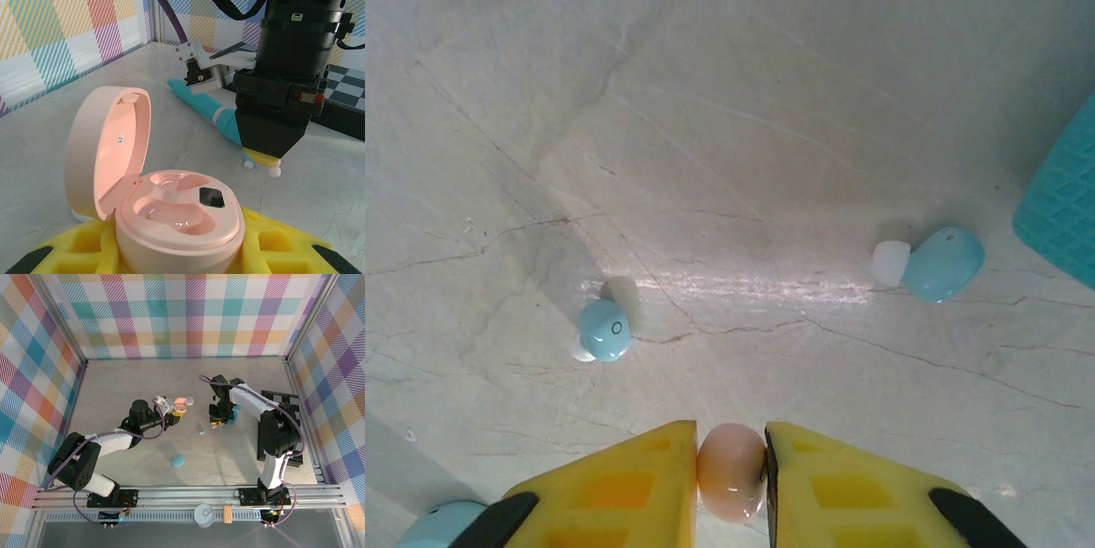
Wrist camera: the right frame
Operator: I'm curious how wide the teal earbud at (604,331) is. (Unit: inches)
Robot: 0.6 inches
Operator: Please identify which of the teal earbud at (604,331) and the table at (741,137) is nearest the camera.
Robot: the table
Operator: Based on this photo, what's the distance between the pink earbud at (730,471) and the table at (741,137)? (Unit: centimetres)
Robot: 8.2 centimetres
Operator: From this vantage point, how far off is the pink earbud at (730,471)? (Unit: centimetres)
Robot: 8.6 centimetres
